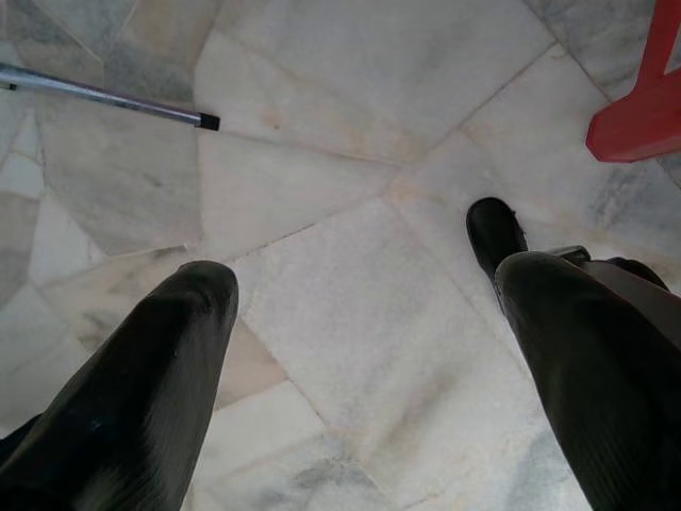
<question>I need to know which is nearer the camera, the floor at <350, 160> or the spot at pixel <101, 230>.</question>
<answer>floor at <350, 160></answer>
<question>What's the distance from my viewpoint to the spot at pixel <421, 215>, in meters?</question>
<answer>0.642</answer>
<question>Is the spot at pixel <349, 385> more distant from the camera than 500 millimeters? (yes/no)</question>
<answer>yes</answer>
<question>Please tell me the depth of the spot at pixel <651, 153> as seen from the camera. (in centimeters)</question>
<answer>50.7</answer>
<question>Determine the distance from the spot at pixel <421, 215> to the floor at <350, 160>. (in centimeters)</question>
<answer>13.6</answer>
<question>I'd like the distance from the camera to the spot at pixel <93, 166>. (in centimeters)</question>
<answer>74.6</answer>
